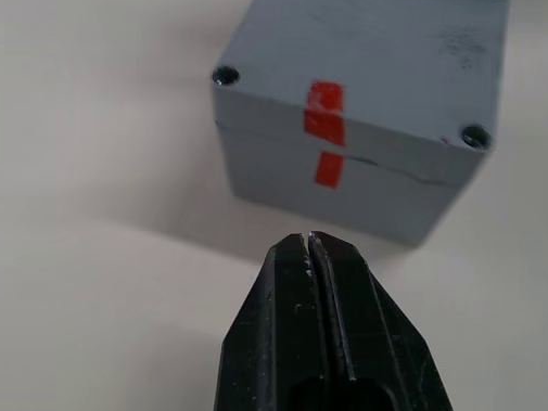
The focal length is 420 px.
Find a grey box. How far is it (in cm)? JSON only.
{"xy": [384, 187], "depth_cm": 12.5}
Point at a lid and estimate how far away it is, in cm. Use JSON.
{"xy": [384, 51], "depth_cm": 11.6}
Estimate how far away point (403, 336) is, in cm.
6.3
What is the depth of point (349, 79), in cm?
11.1
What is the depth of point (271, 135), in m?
0.121
